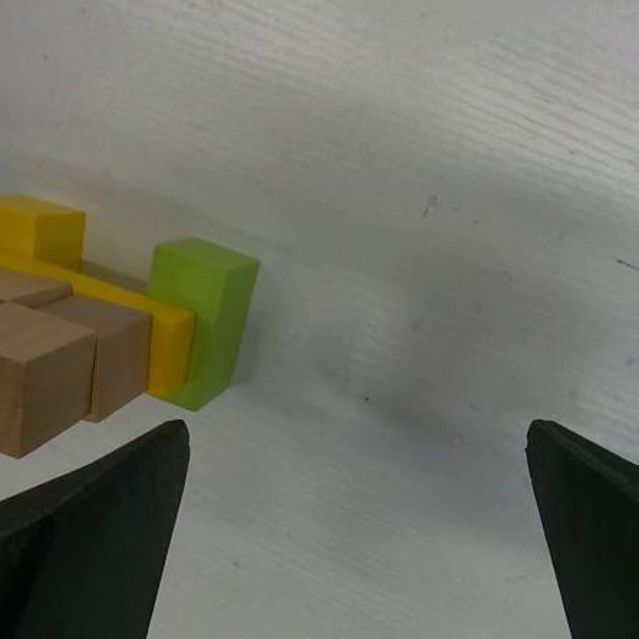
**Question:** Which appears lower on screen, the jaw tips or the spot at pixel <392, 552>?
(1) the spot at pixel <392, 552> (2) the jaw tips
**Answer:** (1) the spot at pixel <392, 552>

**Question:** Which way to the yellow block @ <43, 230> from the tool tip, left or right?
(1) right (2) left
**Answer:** (2) left

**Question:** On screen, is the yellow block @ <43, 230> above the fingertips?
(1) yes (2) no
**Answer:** (1) yes

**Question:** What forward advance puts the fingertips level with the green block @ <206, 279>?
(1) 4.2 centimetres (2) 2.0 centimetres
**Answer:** (1) 4.2 centimetres

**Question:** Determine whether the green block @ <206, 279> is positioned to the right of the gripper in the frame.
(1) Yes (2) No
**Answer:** (2) No

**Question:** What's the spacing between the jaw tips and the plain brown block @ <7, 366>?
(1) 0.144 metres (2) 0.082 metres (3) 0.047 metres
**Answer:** (2) 0.082 metres

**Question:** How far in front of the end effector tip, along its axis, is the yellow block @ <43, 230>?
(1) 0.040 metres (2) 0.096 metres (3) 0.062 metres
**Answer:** (3) 0.062 metres

